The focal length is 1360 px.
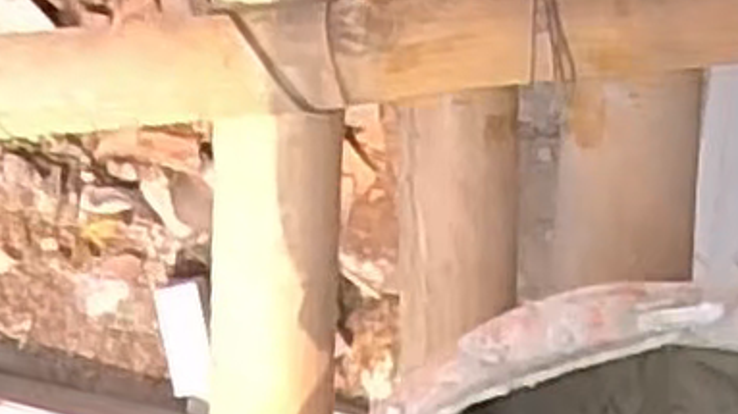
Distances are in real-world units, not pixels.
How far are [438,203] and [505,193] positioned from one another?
31mm

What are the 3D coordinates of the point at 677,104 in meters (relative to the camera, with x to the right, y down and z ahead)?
(0.136, -0.045, 0.593)

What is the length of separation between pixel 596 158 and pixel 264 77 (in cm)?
14.9

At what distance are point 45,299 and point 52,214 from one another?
0.696ft

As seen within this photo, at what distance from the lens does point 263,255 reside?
1.956ft

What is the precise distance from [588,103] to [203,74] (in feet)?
0.548

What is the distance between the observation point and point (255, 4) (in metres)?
0.582

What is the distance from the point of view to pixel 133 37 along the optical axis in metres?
0.574

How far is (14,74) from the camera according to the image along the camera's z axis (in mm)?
575

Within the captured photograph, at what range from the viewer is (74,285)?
9.143 ft

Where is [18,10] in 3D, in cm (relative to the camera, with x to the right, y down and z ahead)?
(-65.3, -36.7, 258.8)

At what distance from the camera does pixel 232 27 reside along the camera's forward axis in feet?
1.879

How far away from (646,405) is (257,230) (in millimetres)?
184

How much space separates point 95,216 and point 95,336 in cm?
28.2

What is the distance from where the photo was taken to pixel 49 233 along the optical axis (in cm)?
273.7

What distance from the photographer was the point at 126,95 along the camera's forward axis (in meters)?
0.582

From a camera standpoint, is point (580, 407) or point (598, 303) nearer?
point (598, 303)

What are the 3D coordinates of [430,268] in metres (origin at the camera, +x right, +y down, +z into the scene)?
(0.027, 0.027, 0.599)

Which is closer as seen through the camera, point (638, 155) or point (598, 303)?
point (598, 303)

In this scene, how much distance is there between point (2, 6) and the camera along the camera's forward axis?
2.575m

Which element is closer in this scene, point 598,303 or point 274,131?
point 598,303
